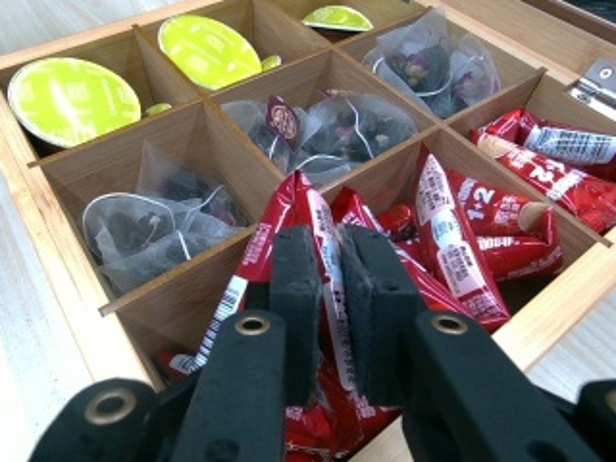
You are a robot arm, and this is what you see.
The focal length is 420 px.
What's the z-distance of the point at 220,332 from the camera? Approx. 66 millimetres.
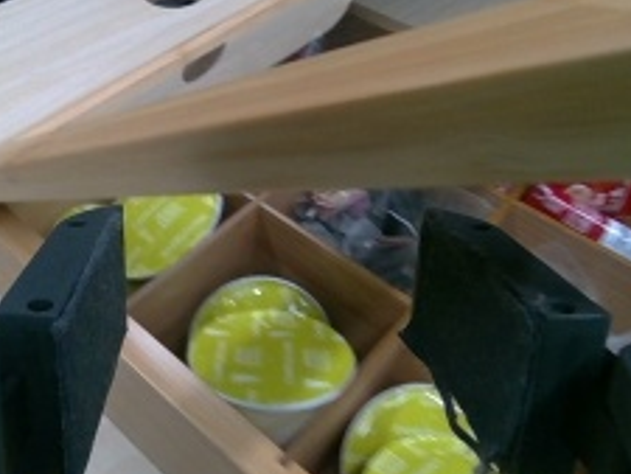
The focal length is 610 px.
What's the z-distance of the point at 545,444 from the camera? Approx. 80 millimetres.
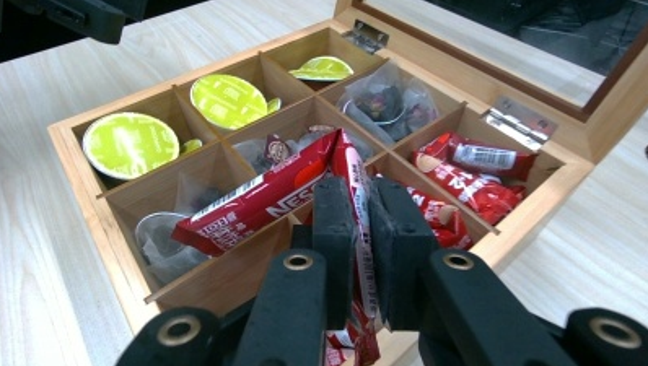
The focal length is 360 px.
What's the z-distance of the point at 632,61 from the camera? Approx. 170 millimetres.
